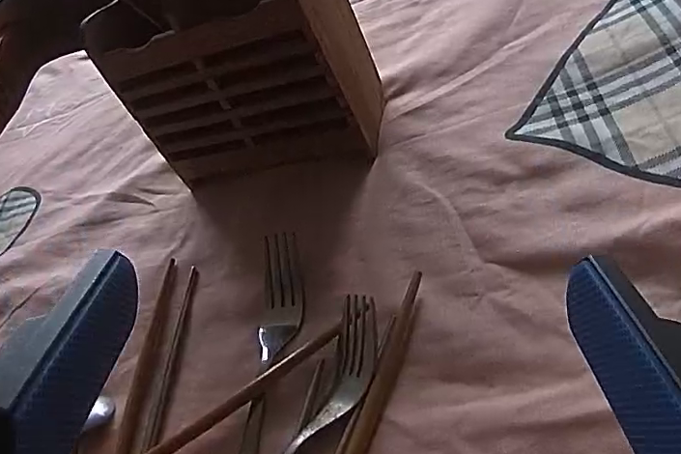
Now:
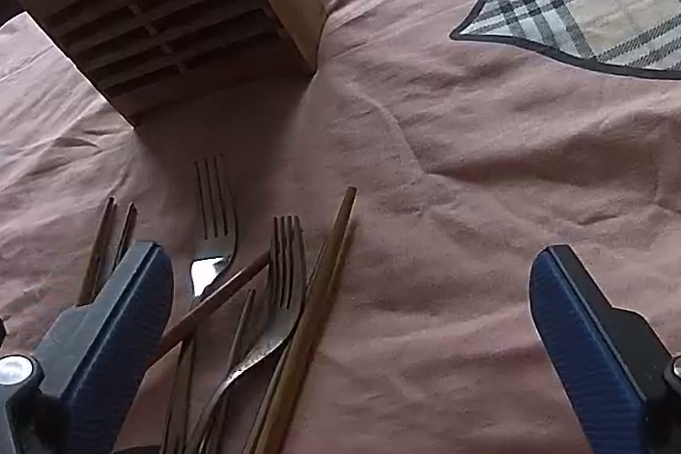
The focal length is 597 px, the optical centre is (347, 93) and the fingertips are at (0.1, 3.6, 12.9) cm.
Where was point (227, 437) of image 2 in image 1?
out of view
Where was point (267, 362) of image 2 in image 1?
[337, 424]
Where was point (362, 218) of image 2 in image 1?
[426, 300]
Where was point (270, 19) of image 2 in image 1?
[342, 108]
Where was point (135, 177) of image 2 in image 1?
[196, 241]
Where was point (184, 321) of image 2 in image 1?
[254, 384]
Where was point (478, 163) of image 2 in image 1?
[532, 257]
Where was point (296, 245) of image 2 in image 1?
[366, 322]
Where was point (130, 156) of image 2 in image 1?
[190, 220]
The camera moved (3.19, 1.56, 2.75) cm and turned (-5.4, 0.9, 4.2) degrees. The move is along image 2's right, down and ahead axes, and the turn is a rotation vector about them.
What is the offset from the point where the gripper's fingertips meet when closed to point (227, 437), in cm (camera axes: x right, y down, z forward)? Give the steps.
Same point in image 1: out of view, so can't triangulate
Estimated depth: about 19.3 cm
Right of the camera: about -4.5 cm
Down from the camera: about 12.9 cm
From the fingertips = (right, down, depth) - fingertips = (-4.5, 12.9, 19.3) - (0.1, 3.6, 12.9) = (-4.6, 9.3, 6.4) cm
If I closed now, would that point be between the fingertips? no
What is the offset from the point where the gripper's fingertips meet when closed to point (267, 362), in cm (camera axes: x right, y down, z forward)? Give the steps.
Same point in image 1: (337, 424)
Lens distortion: too large to triangulate
Estimated depth: about 21.0 cm
Right of the camera: about -3.1 cm
Down from the camera: about 10.3 cm
From the fingertips = (right, down, depth) - fingertips = (-3.1, 10.3, 21.0) - (0.1, 3.6, 12.9) = (-3.2, 6.7, 8.1) cm
If I closed now, would that point be between the fingertips? no
